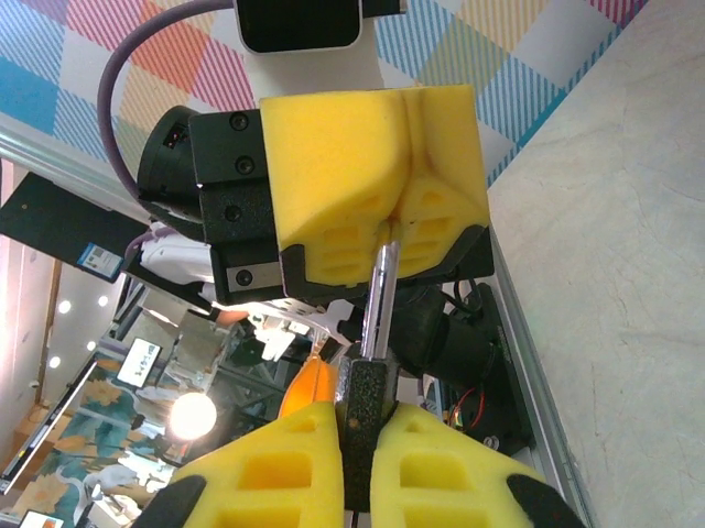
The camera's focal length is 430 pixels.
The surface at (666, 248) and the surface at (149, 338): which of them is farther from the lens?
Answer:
The surface at (149, 338) is more distant.
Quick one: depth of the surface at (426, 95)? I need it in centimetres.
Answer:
7.5 cm or so.
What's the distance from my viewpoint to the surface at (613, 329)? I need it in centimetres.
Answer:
That's 32.0 cm.
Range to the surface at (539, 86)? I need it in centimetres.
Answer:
56.5 cm.
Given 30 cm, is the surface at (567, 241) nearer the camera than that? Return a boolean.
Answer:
false
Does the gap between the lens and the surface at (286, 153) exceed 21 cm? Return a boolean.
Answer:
false
